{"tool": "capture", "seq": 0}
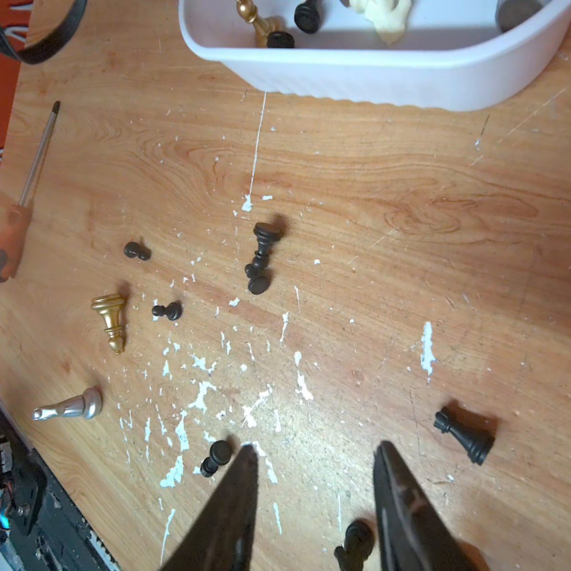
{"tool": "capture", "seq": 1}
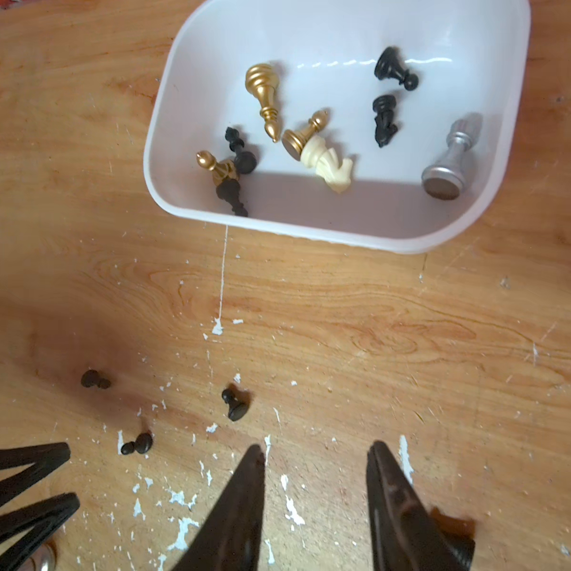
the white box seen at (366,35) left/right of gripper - right
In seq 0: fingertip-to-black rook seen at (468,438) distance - 10.8 centimeters
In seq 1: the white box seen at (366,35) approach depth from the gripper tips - 22.8 centimeters
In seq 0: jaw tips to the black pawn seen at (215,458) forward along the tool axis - 9.7 centimeters
